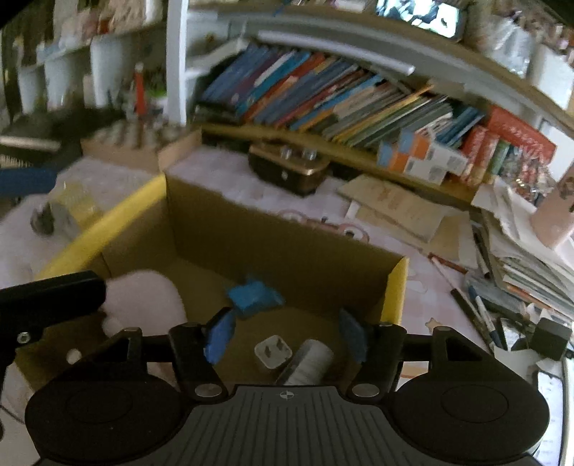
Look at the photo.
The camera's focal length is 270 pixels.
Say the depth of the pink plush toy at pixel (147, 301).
I'd say 18.9 centimeters.

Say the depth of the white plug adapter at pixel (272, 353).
I'd say 21.8 centimeters.

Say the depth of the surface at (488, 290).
I'd say 32.4 centimeters.

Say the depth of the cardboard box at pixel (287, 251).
I'd say 23.5 centimeters.

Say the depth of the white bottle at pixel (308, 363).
I'd say 21.2 centimeters.

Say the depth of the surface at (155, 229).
I'd say 25.6 centimeters.

